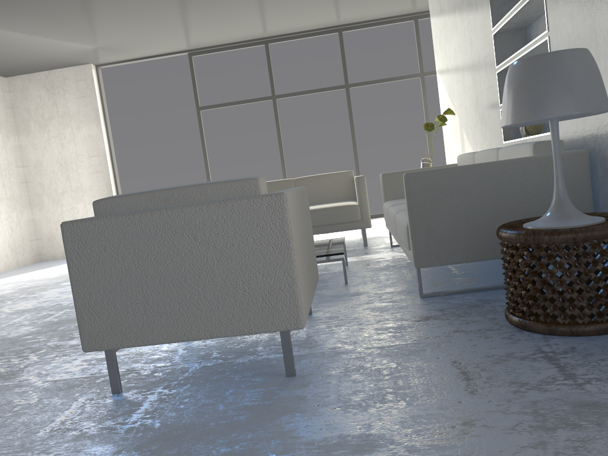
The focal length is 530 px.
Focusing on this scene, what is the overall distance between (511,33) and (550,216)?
2.14 meters

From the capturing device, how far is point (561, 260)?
171cm

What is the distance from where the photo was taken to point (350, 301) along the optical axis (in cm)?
259

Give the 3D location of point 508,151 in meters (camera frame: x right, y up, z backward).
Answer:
(1.06, 0.40, -2.73)

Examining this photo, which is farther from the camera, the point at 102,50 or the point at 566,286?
the point at 102,50

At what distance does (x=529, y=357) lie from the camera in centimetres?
159

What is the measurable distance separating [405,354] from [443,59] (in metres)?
4.19

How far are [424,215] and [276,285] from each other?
99 cm

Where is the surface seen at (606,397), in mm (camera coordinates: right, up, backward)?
(737, -413, -1284)

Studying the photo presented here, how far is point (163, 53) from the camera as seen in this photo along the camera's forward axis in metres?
6.85

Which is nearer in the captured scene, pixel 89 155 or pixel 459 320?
pixel 459 320

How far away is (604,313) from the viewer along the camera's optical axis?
170 centimetres

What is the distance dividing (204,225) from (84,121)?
6068 mm

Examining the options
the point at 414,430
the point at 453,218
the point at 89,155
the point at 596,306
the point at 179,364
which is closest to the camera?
the point at 414,430

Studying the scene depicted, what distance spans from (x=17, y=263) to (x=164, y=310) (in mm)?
6000

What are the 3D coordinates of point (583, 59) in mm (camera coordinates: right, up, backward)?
(905, 546, -1702)

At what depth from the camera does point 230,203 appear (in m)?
1.65

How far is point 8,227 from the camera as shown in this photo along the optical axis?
6661 millimetres

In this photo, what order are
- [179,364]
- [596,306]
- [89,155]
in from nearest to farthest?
[596,306] < [179,364] < [89,155]

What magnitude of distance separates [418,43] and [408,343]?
5633 mm

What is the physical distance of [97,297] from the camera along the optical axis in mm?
1713

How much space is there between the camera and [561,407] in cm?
126

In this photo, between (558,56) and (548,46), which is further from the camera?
(548,46)
